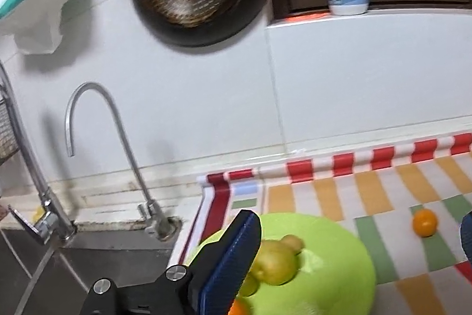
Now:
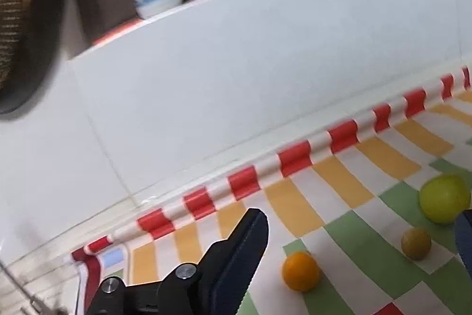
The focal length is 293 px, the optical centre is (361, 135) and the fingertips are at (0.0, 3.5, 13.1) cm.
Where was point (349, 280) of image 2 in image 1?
[454, 236]
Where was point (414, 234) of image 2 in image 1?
out of view
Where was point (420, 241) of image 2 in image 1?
out of view
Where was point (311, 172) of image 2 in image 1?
[433, 163]
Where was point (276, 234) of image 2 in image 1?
[404, 198]
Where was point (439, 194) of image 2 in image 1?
out of view
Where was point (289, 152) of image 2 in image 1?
[422, 144]
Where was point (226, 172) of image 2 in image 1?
[371, 146]
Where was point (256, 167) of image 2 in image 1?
[395, 148]
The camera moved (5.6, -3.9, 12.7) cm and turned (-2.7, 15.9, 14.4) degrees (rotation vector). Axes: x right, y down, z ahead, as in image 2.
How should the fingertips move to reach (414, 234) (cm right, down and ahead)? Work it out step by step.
Match in image 1: out of view, so can't triangulate
Estimated depth ≈ 24.0 cm
Right of the camera ≈ 4.6 cm
Down from the camera ≈ 8.6 cm
Offset = (right, down, depth) - fingertips = (4.6, 8.6, 24.0) - (0.0, 3.5, 13.1) = (4.6, 5.1, 10.9) cm
Would closing now pinch that exact spot? no
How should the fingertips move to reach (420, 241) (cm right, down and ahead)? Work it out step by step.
Match in image 1: out of view, so can't triangulate
Estimated depth ≈ 23.6 cm
Right of the camera ≈ 5.1 cm
Down from the camera ≈ 9.1 cm
Offset = (right, down, depth) - fingertips = (5.1, 9.1, 23.6) - (0.0, 3.5, 13.1) = (5.1, 5.6, 10.5) cm
Would closing now pinch that exact spot? no
